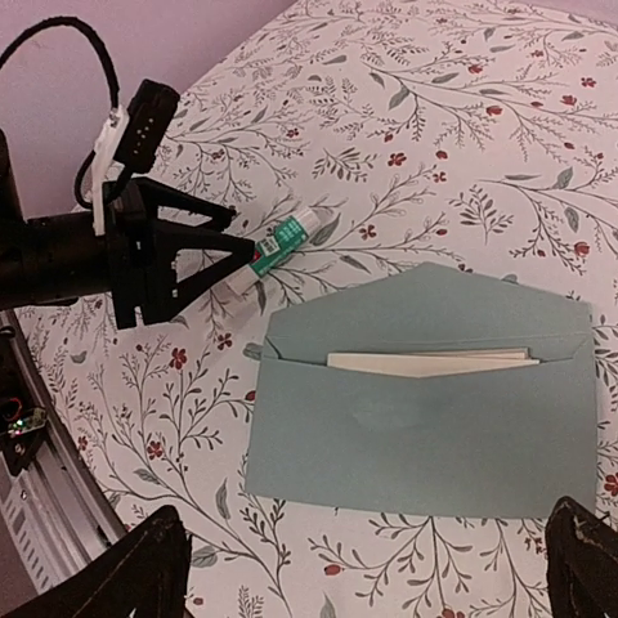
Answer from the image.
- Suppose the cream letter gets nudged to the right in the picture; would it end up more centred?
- no
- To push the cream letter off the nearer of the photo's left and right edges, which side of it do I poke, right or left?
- left
